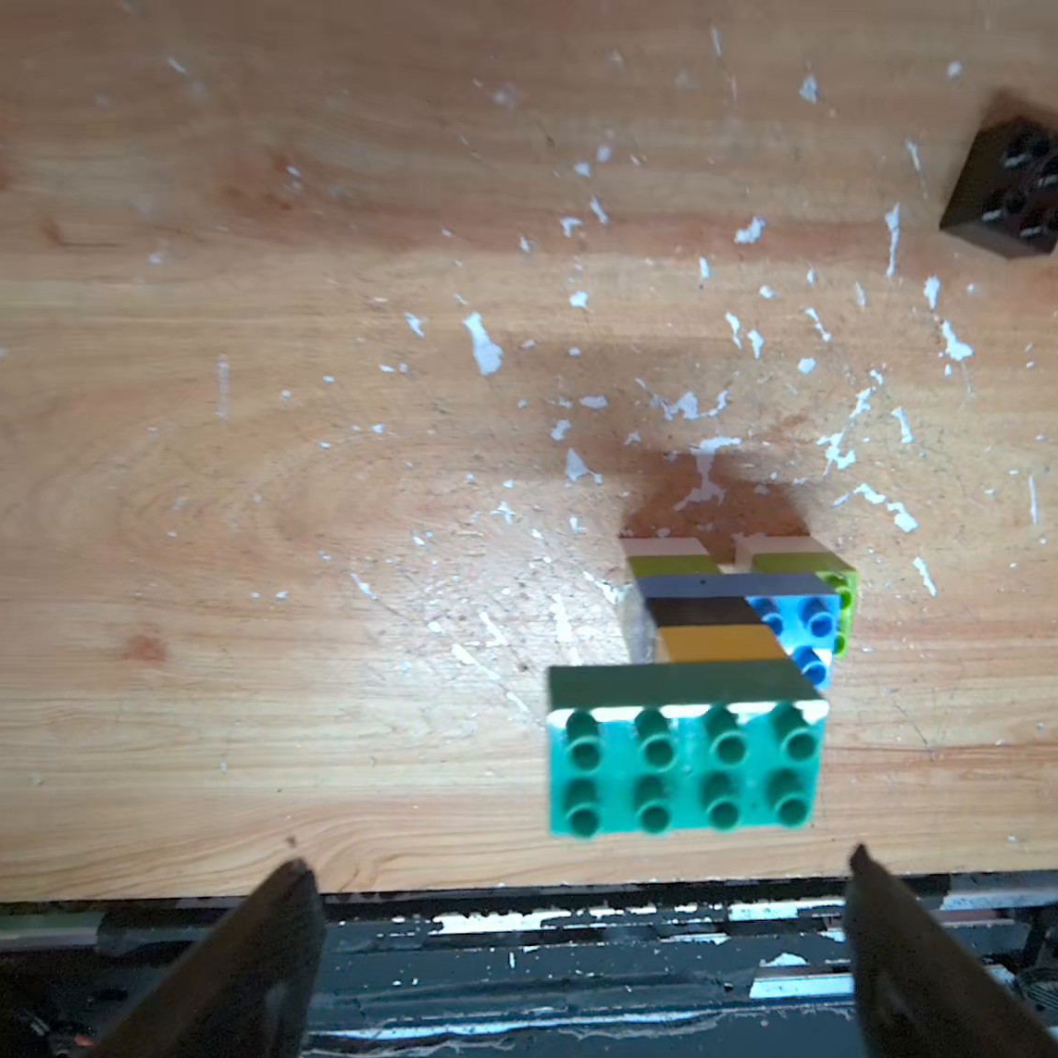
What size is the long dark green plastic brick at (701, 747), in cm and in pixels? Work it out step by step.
True size ~ 6.1 cm
Edges: (550, 753), (822, 744)
Size in the image = sqrt((822 - 550)**2 + (753 - 744)**2) = 272 px
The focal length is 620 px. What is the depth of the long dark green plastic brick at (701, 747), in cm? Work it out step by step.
Depth = focal length * true size / size in the image = 620 * 6.1 / 272 = 13.9 cm
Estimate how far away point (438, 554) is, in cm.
24.4
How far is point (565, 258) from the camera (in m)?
0.217
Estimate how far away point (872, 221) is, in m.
0.222
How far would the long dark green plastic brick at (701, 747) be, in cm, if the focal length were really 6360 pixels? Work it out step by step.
Depth = focal length * true size / size in the image = 6360 * 6.1 / 272 = 142.6 cm
